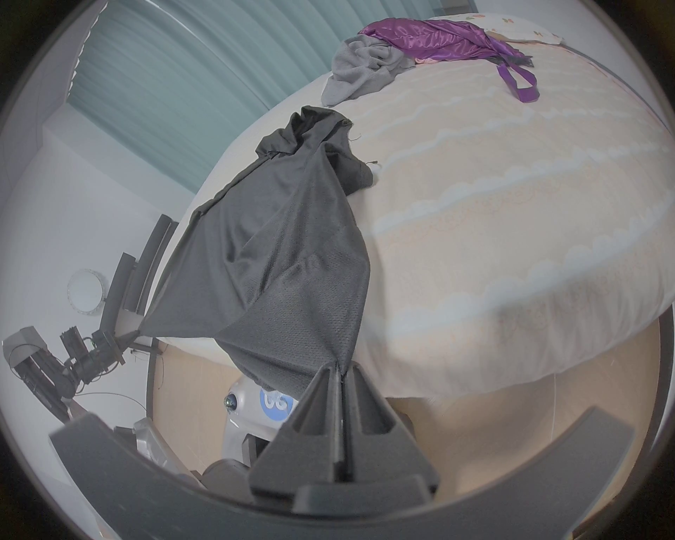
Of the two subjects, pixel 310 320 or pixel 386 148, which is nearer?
pixel 310 320

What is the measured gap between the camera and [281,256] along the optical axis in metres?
0.160

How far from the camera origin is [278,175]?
0.278 meters

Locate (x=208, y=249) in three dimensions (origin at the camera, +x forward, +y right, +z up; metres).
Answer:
(0.298, -0.243, 0.038)

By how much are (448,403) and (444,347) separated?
1.471 feet

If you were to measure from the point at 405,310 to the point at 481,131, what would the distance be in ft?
0.615

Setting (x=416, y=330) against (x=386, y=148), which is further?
(x=386, y=148)

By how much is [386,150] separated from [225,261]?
250 mm

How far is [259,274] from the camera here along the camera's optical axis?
17.5 cm

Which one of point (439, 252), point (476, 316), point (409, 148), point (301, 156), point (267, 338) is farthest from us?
point (301, 156)

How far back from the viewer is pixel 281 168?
0.933 ft

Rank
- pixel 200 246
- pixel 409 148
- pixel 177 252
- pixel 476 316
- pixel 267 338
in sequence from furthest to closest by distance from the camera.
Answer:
1. pixel 177 252
2. pixel 200 246
3. pixel 409 148
4. pixel 267 338
5. pixel 476 316

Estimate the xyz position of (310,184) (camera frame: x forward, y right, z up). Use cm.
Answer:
(16.4, -2.5, 8.2)

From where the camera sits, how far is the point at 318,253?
0.461 ft

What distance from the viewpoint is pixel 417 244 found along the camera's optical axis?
0.118 m

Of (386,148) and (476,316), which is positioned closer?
(476,316)

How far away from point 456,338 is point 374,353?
0.050m

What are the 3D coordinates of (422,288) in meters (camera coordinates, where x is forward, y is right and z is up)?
(0.106, 0.052, -0.011)

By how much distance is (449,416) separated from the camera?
1.090 feet

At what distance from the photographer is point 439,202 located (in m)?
0.119

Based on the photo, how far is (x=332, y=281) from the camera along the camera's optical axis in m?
0.124

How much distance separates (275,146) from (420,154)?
26.7 centimetres
